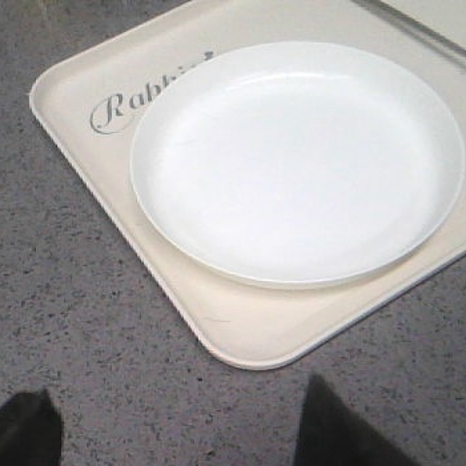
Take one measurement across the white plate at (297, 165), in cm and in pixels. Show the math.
True size ≈ 18.2 cm
Opposite edges: (131, 165), (464, 165)
Size in pixels = 464 - 131 = 333 px
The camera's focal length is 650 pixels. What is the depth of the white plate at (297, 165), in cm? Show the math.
Depth = focal length × true size / size in pixels = 650 × 18.2 / 333 = 35.5 cm
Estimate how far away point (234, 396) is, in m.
0.312
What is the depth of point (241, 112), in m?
0.412
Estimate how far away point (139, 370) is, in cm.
32.5
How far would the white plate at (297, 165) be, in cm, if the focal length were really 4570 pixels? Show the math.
Depth = focal length × true size / size in pixels = 4570 × 18.2 / 333 = 249.8 cm
